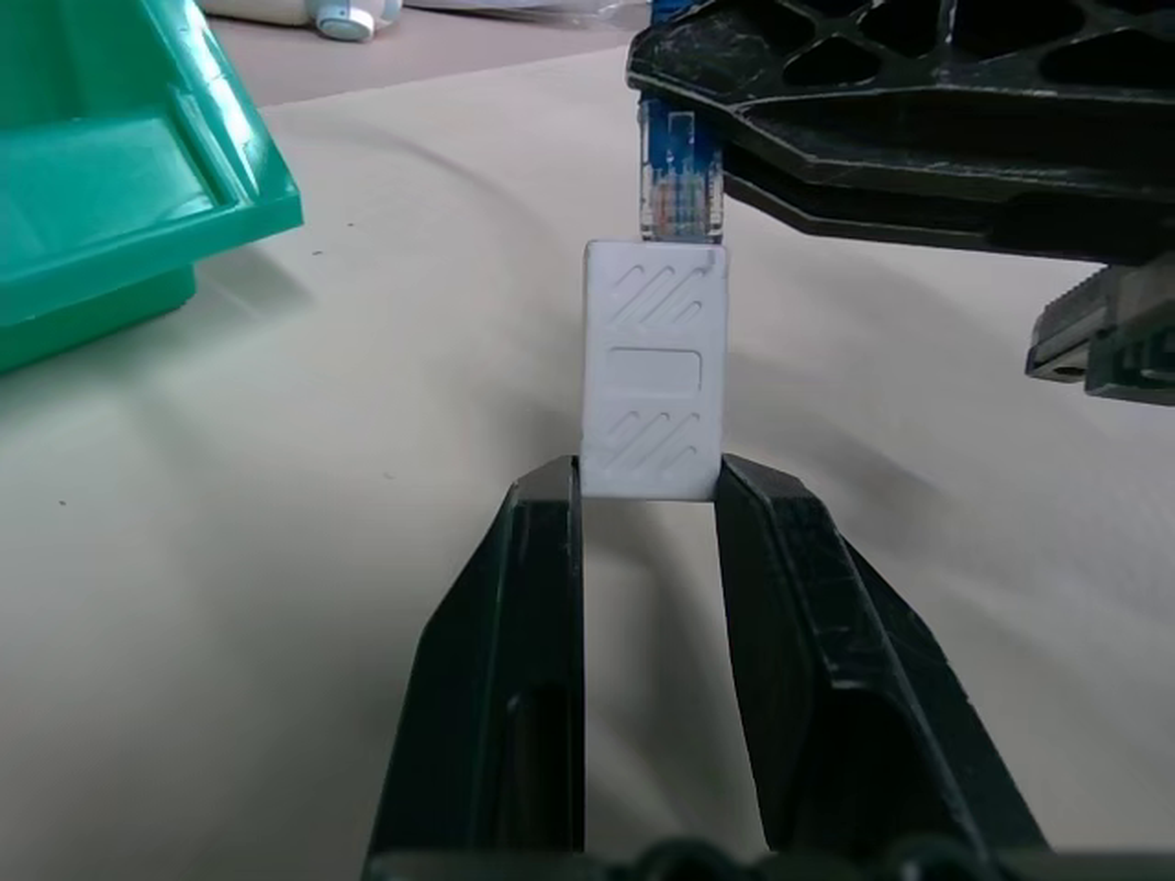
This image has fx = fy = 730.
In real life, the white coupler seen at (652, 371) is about 34 mm long.
